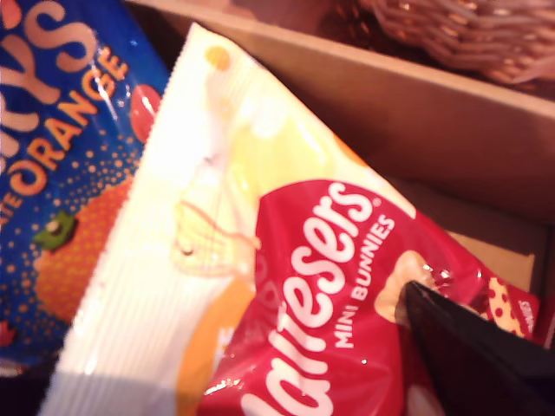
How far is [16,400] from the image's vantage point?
6.1 cm

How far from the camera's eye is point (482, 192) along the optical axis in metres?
0.164

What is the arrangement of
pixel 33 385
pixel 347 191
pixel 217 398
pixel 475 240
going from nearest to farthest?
pixel 33 385 < pixel 217 398 < pixel 347 191 < pixel 475 240

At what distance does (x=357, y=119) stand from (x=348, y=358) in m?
0.084

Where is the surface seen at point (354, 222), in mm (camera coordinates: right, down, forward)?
(22, 3, 123)

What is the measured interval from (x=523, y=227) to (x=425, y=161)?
0.177 feet

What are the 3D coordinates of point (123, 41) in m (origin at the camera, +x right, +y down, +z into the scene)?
(-0.049, -0.053, 0.121)

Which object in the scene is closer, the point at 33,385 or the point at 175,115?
the point at 33,385

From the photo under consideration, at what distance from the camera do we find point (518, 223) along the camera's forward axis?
169 mm

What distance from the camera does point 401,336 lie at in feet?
0.380

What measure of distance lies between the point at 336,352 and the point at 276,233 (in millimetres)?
37

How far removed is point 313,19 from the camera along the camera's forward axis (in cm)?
19.6

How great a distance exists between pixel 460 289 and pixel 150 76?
0.117 metres

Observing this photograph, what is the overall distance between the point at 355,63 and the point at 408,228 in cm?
5.3

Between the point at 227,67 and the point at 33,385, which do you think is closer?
the point at 33,385

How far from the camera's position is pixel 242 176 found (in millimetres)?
115

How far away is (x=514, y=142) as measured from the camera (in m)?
0.126

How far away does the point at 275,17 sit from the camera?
196 millimetres

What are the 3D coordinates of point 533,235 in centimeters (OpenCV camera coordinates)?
(10.6, 1.0, 16.7)

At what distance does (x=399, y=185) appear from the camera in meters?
0.175

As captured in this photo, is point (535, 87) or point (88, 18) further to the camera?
point (535, 87)

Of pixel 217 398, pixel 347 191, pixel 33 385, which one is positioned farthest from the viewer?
pixel 347 191

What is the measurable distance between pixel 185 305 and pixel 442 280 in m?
0.080
